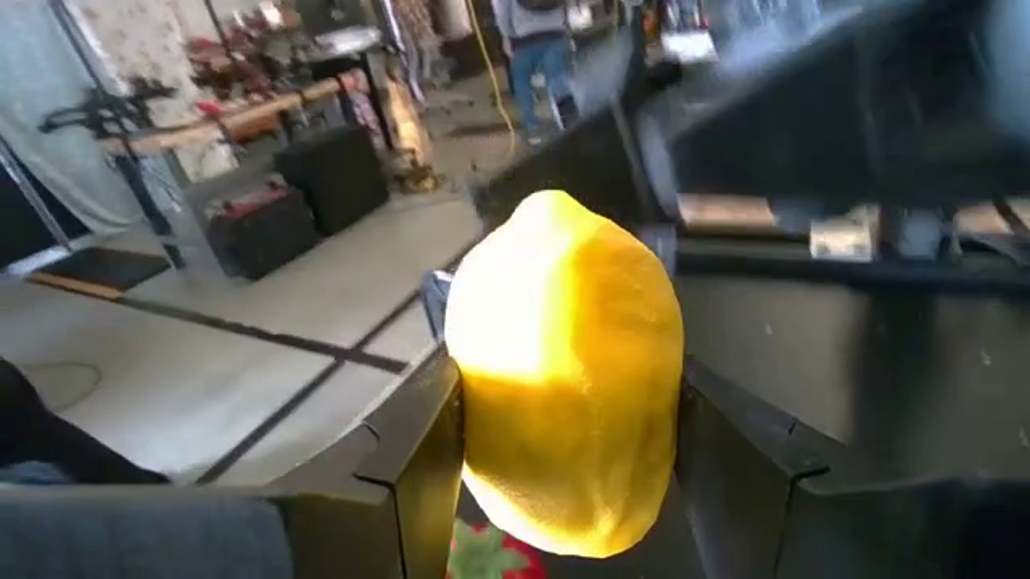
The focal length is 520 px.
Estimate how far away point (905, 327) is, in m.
0.405
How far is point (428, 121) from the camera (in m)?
5.152
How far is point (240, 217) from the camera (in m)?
2.873
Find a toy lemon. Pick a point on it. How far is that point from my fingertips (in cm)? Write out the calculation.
Where the fingertips would meet: pixel (566, 385), depth ≈ 11.0 cm
Toy lemon: pixel (560, 362), depth ≈ 8.6 cm
Ahead = object depth - fingertip depth = 8.6 - 11.0 = -2.4 cm
Right of the fingertips ≈ -0.3 cm
Down from the fingertips ≈ -0.8 cm
Total distance = √(ahead² + right² + down²) = √((-2.4)² + (-0.3)² + (-0.8)²) = 2.5 cm
